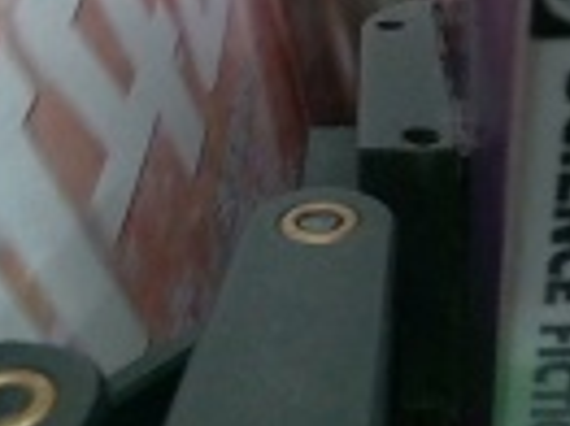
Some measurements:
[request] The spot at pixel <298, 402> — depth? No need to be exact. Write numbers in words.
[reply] Six centimetres
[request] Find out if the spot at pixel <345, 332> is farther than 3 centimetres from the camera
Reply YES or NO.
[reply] YES
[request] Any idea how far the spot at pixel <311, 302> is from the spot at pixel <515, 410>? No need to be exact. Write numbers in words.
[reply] Two centimetres
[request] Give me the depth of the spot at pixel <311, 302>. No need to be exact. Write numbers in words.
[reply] Seven centimetres
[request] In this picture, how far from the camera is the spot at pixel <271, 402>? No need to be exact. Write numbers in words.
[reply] Six centimetres
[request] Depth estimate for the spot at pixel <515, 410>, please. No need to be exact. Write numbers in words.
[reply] Eight centimetres
